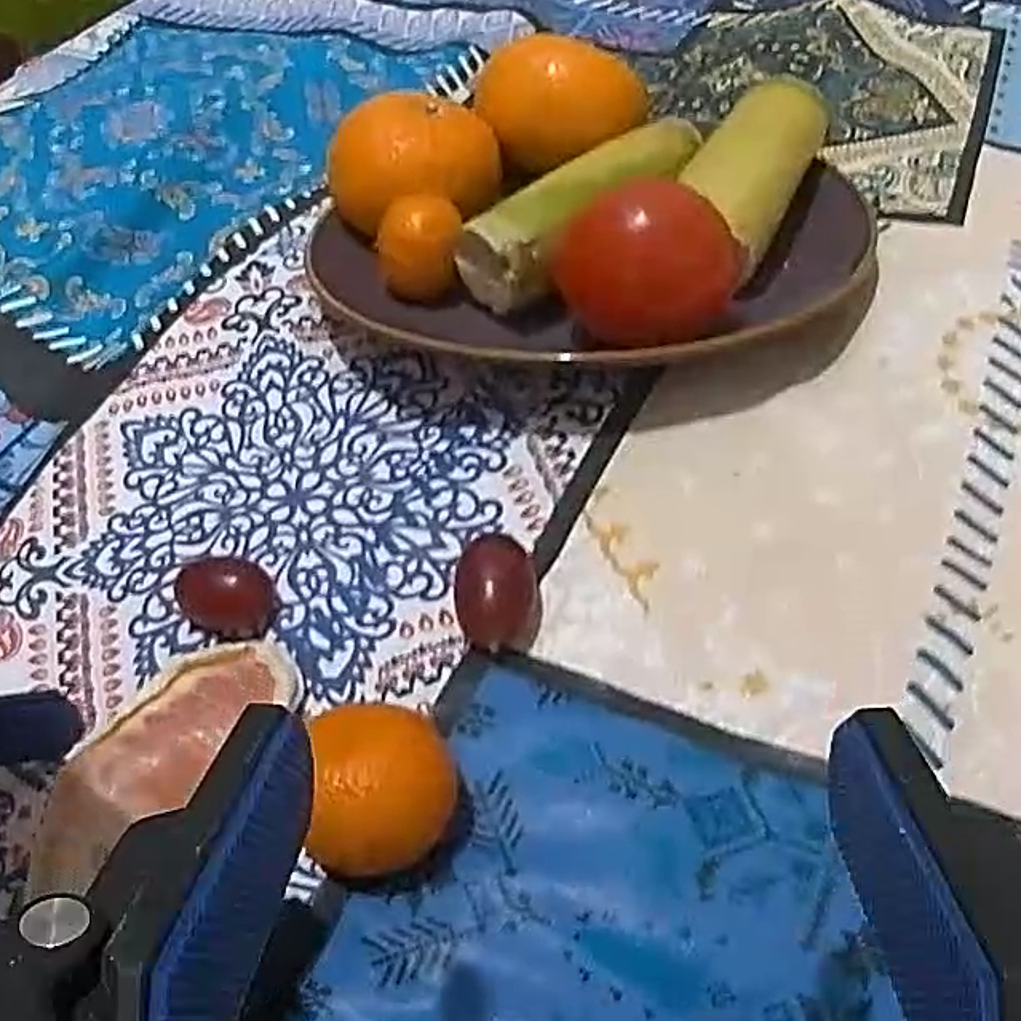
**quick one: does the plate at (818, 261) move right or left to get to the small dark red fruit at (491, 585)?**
Left

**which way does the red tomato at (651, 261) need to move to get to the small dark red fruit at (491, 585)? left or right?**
Left

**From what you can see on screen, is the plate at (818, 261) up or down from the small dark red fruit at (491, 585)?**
Up

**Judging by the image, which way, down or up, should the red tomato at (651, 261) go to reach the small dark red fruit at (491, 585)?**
Down

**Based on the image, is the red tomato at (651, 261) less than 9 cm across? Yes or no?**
Yes

